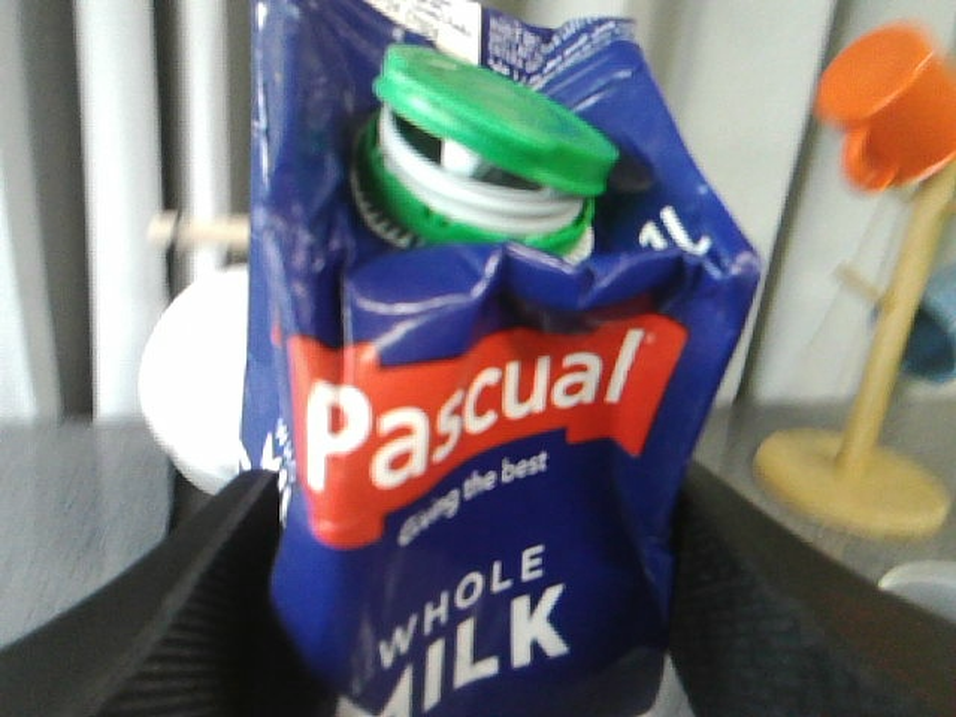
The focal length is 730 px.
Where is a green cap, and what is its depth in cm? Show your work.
Position in the image: (529, 135)
Edges: (382, 64), (608, 173)
Size in pixels = sqrt((608 - 382)**2 + (173 - 64)**2) = 251 px
Real size ~ 2.9 cm
Distance from the camera = focal length * real size / size in pixels = 730 * 2.9 / 251 = 8.4 cm
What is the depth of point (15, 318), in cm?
50.5
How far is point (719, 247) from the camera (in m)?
0.08
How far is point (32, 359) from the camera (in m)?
0.52
